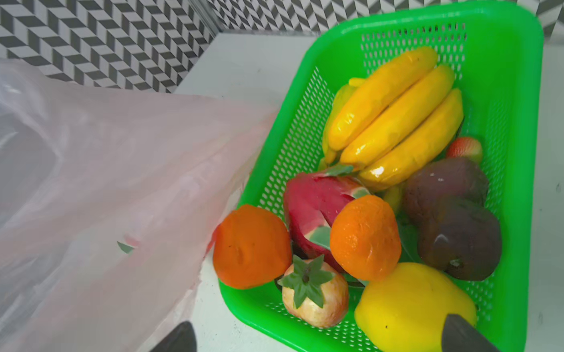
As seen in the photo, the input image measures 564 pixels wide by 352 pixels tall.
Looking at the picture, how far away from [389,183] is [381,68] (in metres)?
0.12

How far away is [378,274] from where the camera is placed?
0.19 meters

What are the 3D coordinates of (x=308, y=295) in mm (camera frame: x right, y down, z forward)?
(23, 92, 217)

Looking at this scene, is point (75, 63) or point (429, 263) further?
point (75, 63)

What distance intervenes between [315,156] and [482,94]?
219mm

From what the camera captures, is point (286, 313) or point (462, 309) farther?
point (286, 313)

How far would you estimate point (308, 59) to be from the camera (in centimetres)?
38.9

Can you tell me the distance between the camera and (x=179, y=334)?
0.281ft

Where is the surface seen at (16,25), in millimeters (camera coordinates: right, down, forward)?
(-481, -258, 550)

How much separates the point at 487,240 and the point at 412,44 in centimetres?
25.5

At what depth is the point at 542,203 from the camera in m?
0.25

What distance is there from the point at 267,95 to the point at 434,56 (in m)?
0.32

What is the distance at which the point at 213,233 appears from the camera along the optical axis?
0.27 meters

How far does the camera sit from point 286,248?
0.833 feet

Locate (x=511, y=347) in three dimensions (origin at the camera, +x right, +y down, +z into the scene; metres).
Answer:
(0.140, 0.099, 0.149)

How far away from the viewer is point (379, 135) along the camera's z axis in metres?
0.27

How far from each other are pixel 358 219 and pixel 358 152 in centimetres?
10.0

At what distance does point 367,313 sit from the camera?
0.655ft

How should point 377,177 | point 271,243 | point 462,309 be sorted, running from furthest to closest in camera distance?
1. point 377,177
2. point 271,243
3. point 462,309

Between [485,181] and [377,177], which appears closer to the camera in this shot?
[485,181]

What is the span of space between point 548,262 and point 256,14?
0.67m

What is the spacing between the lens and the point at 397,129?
268 mm

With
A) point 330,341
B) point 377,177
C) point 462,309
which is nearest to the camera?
point 462,309
